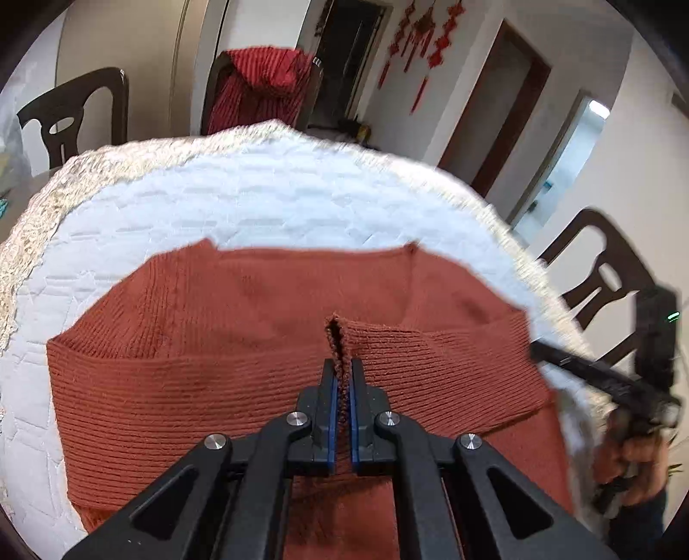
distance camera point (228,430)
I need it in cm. 10.9cm
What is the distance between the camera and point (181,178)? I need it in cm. 24.3cm
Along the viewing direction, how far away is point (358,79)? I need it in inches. 99.2in
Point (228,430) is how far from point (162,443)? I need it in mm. 36mm
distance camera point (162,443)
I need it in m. 0.090m
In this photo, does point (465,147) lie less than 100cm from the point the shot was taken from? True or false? False
